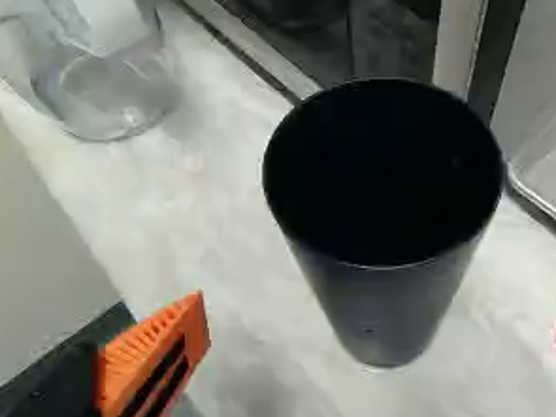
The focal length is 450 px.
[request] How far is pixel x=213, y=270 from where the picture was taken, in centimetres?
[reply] 34.5 cm
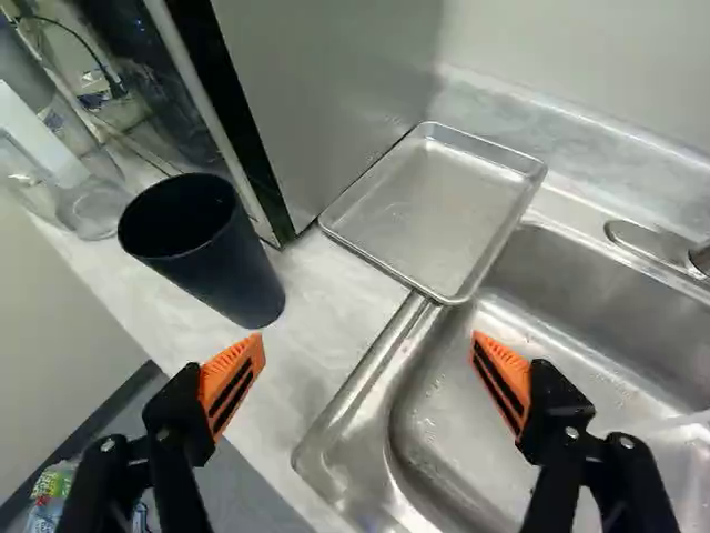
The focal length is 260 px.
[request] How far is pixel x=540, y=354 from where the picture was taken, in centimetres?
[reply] 50.3 cm
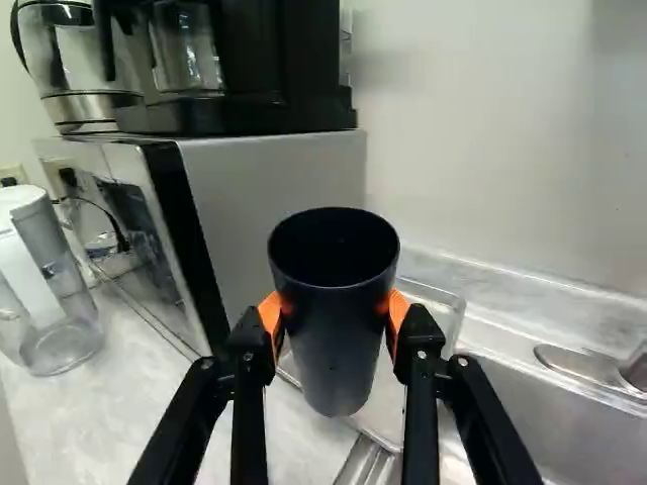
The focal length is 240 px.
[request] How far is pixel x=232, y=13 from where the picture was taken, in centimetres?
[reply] 28.4 cm
